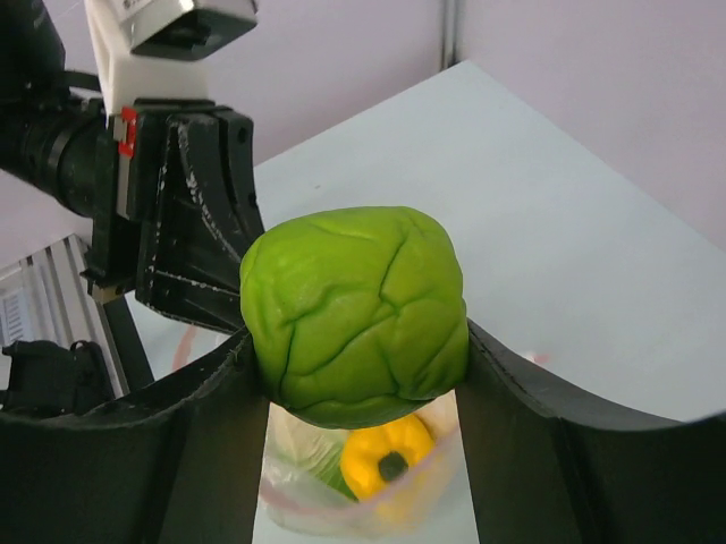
what is distance of the surface at (254, 226) to the camera
Round it. Answer: 23 cm.
Please compare the bright green lumpy round fruit at (354, 314) and the surface at (100, 453) and say which is nearer to the camera. Answer: The surface at (100, 453).
How far are the surface at (661, 127) and the bright green lumpy round fruit at (354, 314) from each other? Round it. Answer: 61 cm.
Estimate the distance from the camera to the surface at (101, 212). Round it. Answer: 21 cm.
Okay, the surface at (661, 127) versus the surface at (225, 413): which one's closer to the camera? Answer: The surface at (225, 413).
In the actual world, the surface at (100, 453) is how far from the surface at (144, 343)? Round it. Answer: 61 cm.
